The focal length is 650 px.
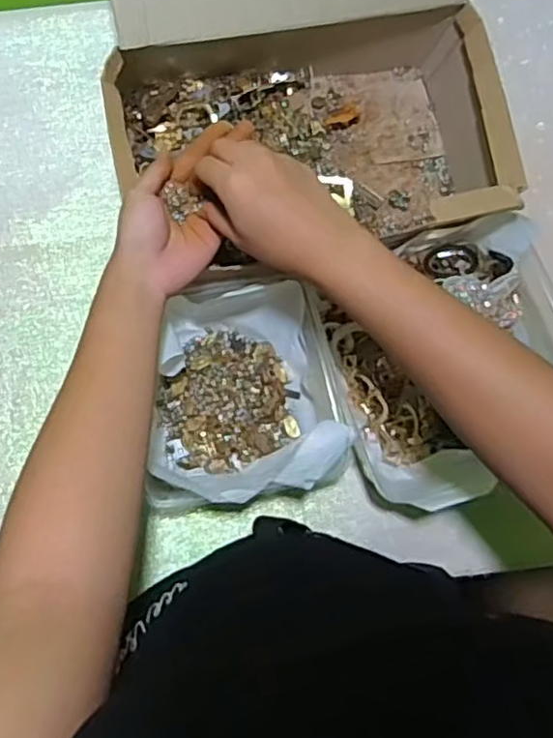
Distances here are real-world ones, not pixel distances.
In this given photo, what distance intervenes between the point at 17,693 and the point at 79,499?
103 millimetres

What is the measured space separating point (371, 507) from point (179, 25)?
43.8 centimetres

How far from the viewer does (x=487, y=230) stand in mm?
597

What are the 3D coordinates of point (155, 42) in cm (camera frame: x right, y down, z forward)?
(-10.3, -27.9, 51.0)

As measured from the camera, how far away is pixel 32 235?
57.9 cm

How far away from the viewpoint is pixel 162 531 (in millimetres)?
554

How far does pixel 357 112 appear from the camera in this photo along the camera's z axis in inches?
25.20

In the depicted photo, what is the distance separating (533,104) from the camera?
2.224 feet

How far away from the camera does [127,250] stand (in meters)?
0.44

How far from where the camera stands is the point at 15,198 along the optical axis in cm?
58.2

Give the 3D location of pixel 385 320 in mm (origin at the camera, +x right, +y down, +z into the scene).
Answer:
(62, -32, 407)

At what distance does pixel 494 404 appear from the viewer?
1.275 feet

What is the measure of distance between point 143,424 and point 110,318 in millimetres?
72

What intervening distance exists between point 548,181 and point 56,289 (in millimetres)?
495

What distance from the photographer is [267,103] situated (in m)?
0.60

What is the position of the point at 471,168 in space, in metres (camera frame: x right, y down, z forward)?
(0.182, -0.194, 0.631)
